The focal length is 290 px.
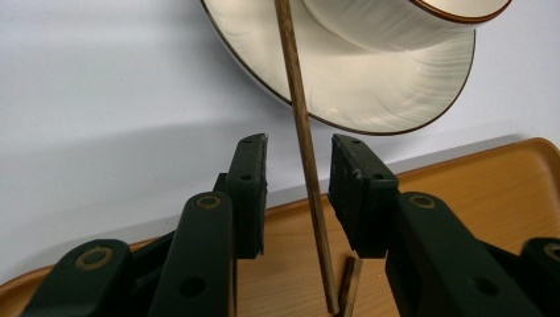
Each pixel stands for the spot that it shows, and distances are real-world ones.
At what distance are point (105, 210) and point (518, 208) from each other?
273 millimetres

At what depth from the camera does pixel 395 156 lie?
182 millimetres

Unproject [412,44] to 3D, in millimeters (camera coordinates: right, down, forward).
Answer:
(59, -51, 127)

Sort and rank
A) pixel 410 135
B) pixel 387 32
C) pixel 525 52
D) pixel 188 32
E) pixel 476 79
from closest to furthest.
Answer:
pixel 387 32, pixel 188 32, pixel 410 135, pixel 476 79, pixel 525 52

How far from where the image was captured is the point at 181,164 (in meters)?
0.132

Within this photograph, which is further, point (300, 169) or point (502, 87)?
point (502, 87)

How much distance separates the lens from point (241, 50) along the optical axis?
13.7 cm

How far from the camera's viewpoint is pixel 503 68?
243 millimetres

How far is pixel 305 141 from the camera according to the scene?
108 millimetres

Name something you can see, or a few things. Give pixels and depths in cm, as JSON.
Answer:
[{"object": "thin brown chopstick", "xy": [300, 119], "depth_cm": 11.6}, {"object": "wooden tray", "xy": [476, 178], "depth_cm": 20.3}, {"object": "white saucer", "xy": [369, 85], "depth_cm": 17.1}]

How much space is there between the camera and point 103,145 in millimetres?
121

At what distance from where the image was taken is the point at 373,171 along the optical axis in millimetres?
80

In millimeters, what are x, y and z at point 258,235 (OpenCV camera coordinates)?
(-6, 23, 84)

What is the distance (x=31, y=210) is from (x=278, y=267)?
104mm

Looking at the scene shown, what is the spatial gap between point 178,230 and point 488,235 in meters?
0.218

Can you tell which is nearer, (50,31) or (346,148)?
(346,148)

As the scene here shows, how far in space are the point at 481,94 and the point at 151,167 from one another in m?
0.243

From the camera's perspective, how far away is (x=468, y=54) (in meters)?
0.175
